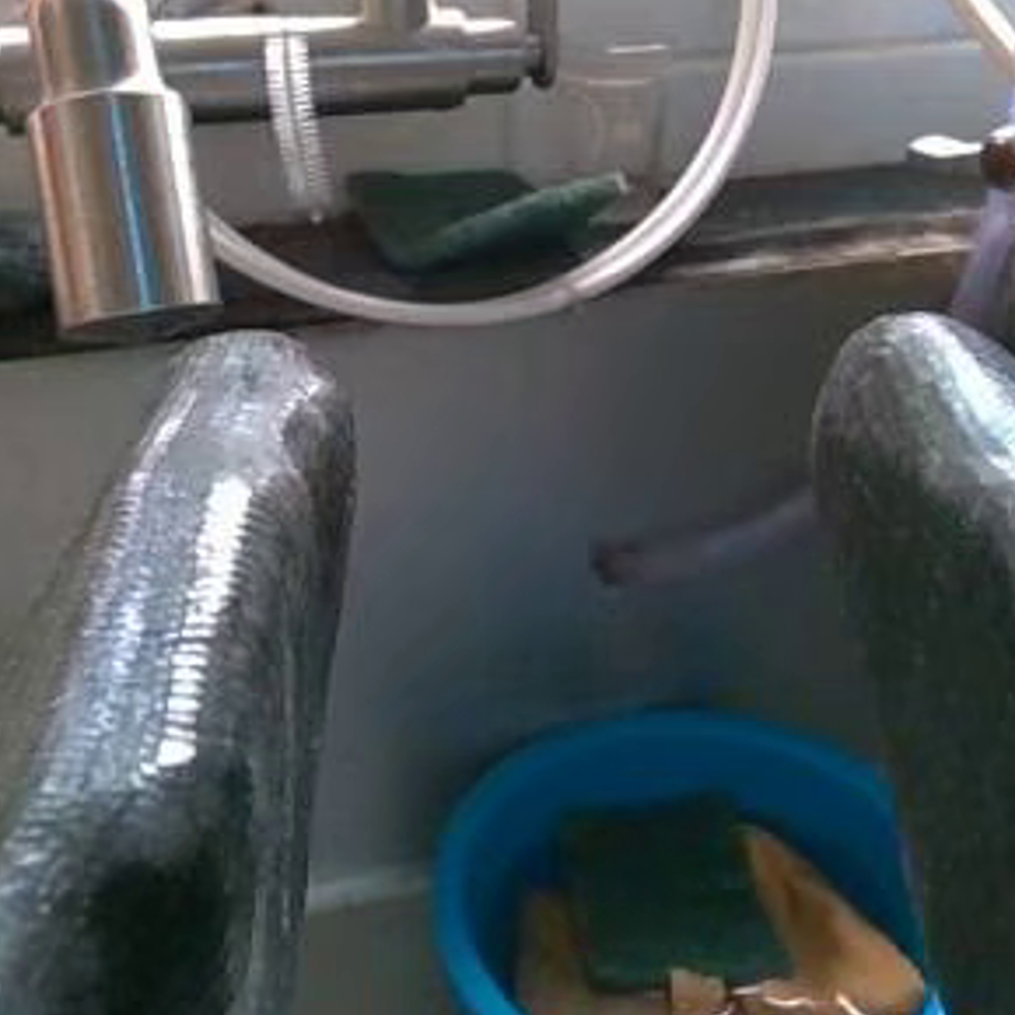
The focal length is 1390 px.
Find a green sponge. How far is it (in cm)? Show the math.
Position in the image: (659, 880)
Edges: (576, 911), (755, 883)
Span in pixels = √((755 − 576)² + (911 − 883)²) = 181 px
Physical span ≈ 6.0 cm
Distance from the camera = focal length × physical span / span in pixels = 1390 × 6.0 / 181 = 46.1 cm
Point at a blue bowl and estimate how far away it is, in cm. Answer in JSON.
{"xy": [792, 782], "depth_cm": 46.5}
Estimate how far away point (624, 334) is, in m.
0.442
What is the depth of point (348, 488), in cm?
9.3
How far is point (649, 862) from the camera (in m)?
0.453
